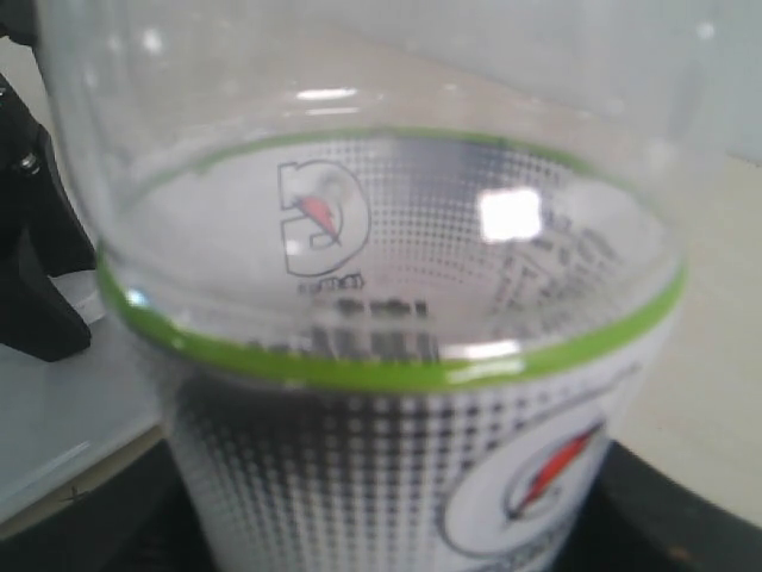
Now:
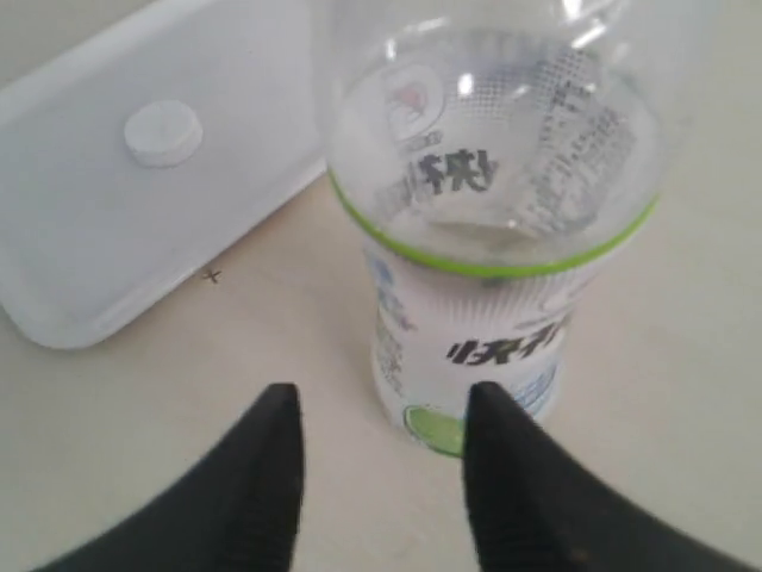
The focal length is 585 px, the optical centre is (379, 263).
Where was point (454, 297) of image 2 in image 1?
moved
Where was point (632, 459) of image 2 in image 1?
out of view
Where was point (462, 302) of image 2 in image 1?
moved
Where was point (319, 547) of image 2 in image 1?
out of view
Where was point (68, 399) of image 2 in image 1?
out of view
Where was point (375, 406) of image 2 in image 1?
out of view
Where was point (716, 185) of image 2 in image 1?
[721, 413]
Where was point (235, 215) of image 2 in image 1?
[130, 413]
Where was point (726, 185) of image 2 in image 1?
[734, 414]
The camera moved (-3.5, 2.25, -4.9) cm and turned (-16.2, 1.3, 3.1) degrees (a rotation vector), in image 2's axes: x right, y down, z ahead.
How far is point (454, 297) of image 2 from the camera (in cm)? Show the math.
Match in image 1: it moved, so can't triangulate
Depth by eye ~ 12.4 cm
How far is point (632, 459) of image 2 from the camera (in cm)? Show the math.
Match in image 1: out of view, so can't triangulate
Depth by eye ~ 22.2 cm
